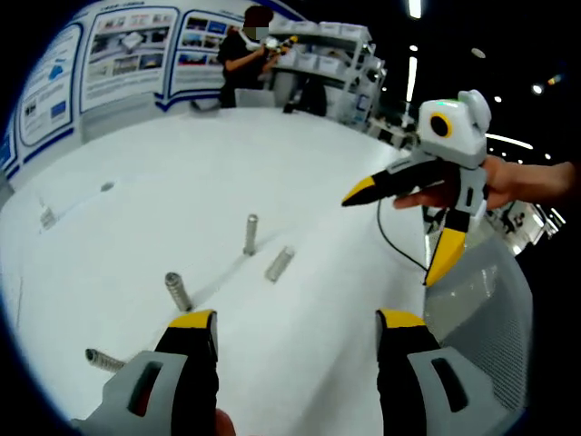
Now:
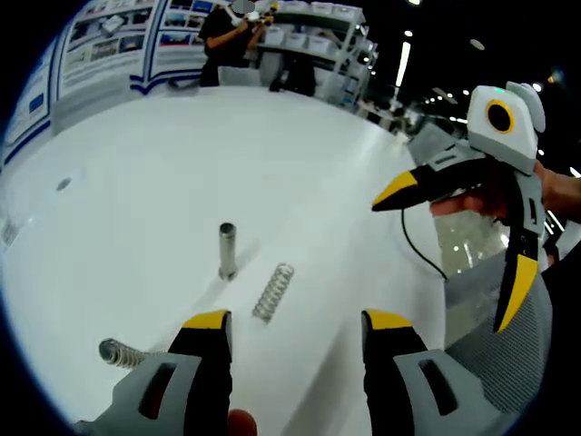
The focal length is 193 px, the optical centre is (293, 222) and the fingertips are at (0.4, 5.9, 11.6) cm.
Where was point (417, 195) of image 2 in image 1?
[377, 194]
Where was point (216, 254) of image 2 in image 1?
[241, 241]
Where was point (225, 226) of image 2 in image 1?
[252, 216]
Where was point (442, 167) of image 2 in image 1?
[397, 170]
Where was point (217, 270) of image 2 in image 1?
[241, 250]
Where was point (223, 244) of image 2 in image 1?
[249, 229]
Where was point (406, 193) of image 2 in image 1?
[366, 193]
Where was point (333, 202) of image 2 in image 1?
[331, 208]
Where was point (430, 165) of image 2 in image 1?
[387, 170]
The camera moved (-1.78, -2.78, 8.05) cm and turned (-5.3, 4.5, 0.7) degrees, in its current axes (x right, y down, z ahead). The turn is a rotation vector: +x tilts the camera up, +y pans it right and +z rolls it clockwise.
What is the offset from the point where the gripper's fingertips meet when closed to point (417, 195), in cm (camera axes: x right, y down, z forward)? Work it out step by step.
In image 1: (377, 194)
Lens distortion: too large to triangulate
Depth ≈ 14.0 cm
Right of the camera ≈ 10.6 cm
Down from the camera ≈ -2.3 cm
Offset = (right, down, depth) - fingertips = (10.6, -2.3, 14.0) - (0.4, 5.9, 11.6) = (10.2, -8.2, 2.4) cm
If I closed now, would that point be between the fingertips? no
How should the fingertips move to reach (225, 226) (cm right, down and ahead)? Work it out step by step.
In image 1: (252, 216)
Lens distortion: small
With the camera's turn undone = (252, 216) rotated by (5.3, -4.5, -0.7) degrees = (235, 198)
Shift in y = 198 - 226 = -28 px
Pixels from centre = 198 - 222 = -24 px
Depth = (focal length · move down - pixels from centre · move ahead) / shift = (193 · (-2.78) - (-24) · 8.05) / (-28) = (-536.54 - (-193.2)) / (-28) = -343.34 / (-28) = 12.3 cm
Right of the camera ≈ -4.5 cm
Down from the camera ≈ 0.3 cm
Offset = (right, down, depth) - fingertips = (-4.5, 0.3, 12.3) - (0.4, 5.9, 11.6) = (-4.9, -5.6, 0.7) cm
If I closed now, would that point be between the fingertips? no
